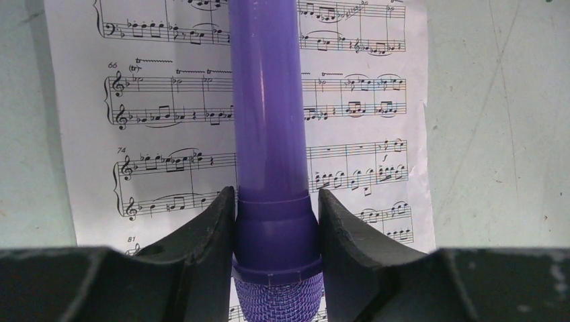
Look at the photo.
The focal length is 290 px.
farthest of the spot at (465, 280) and the spot at (257, 166): The spot at (257, 166).
range the spot at (279, 172) to the spot at (257, 166): 9mm.
measured depth of the spot at (273, 152): 116mm.
the spot at (517, 80) distance to camera: 229mm.
depth at the spot at (279, 172): 116mm.
